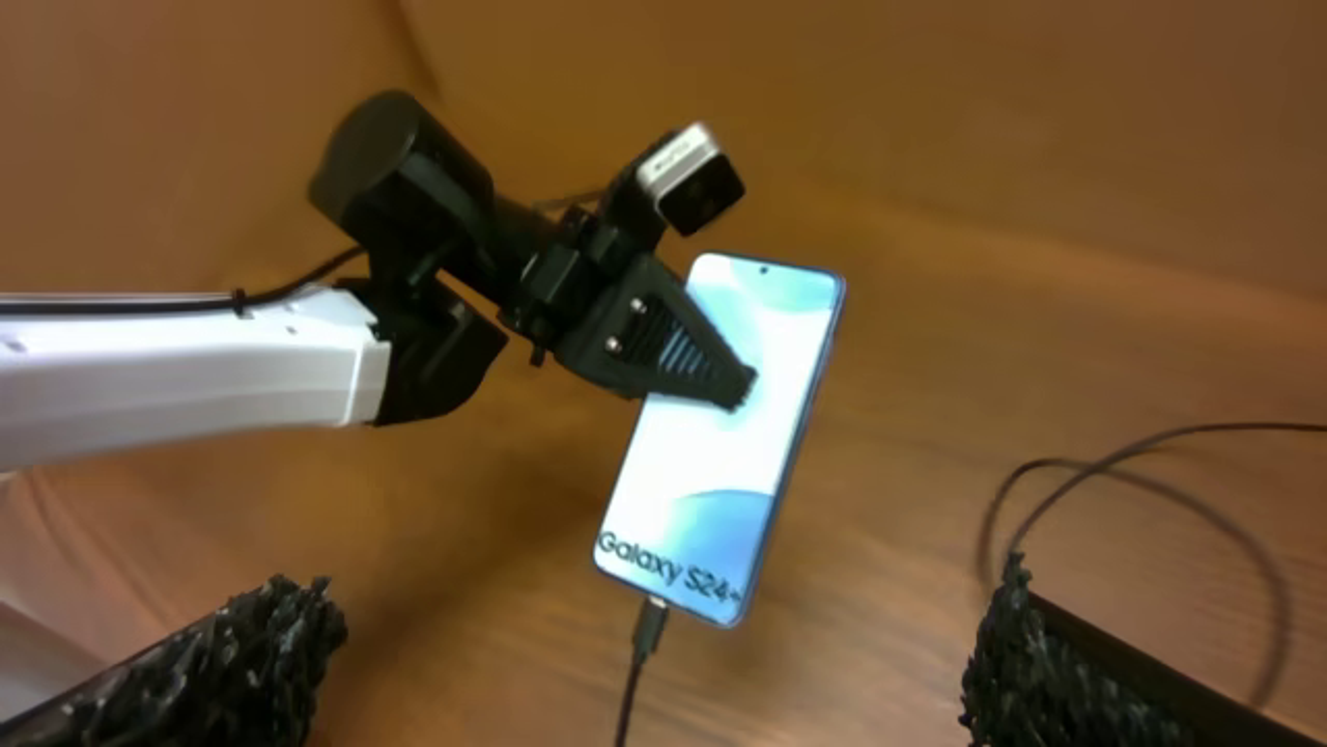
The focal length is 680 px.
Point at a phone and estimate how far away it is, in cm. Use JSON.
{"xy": [708, 465], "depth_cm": 28.5}
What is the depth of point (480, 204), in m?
0.322
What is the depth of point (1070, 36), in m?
0.537
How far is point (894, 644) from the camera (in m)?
0.493
